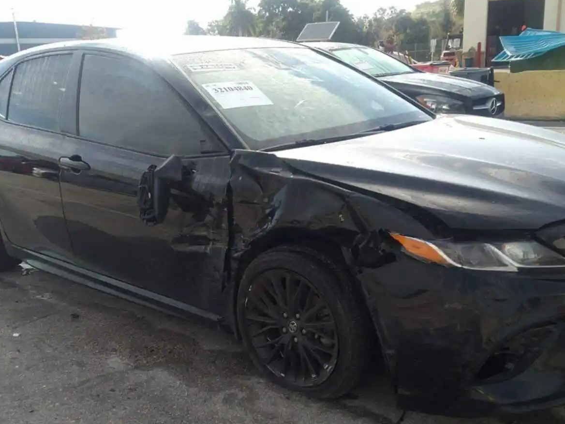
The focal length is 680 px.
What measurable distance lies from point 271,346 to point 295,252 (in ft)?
1.74

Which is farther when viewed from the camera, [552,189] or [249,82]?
[249,82]

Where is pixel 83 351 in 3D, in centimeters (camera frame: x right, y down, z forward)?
(-111, 78, 373)

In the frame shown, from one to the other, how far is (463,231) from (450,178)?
11.3 inches

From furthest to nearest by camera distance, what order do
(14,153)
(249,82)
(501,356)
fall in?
(14,153), (249,82), (501,356)

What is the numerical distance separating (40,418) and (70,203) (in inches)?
50.5

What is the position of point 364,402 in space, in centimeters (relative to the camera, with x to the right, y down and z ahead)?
(37, 86, 301)

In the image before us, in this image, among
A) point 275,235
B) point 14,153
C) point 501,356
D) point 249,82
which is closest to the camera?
point 501,356

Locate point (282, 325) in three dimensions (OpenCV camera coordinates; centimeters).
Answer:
(0, 51, 303)

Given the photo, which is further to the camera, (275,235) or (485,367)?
(275,235)

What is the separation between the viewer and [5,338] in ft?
13.0

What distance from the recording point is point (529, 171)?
282 centimetres

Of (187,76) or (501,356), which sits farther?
(187,76)

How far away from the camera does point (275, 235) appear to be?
9.70 ft

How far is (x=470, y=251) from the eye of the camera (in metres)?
2.46

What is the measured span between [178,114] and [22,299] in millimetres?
2093

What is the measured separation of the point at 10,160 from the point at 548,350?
3357mm

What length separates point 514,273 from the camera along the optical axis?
2.40 meters

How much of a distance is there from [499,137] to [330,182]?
1.11 m

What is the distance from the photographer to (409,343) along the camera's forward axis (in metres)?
2.57

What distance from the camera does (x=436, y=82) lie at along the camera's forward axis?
10.4m

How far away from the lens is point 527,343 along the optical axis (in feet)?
7.88

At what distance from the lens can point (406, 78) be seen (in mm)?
10457
